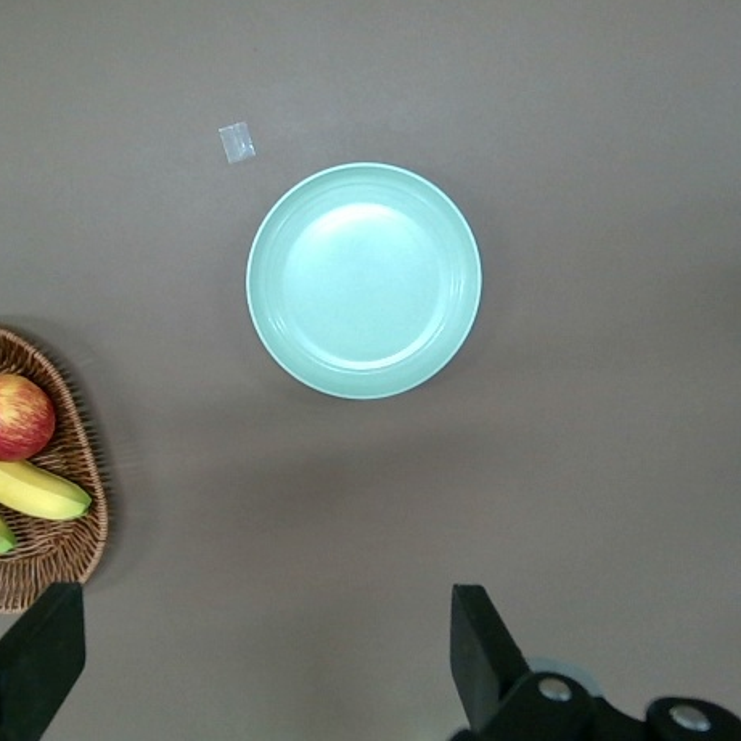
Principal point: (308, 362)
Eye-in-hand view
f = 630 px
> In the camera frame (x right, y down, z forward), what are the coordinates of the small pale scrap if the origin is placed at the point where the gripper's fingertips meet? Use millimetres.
(-50, -248, 361)
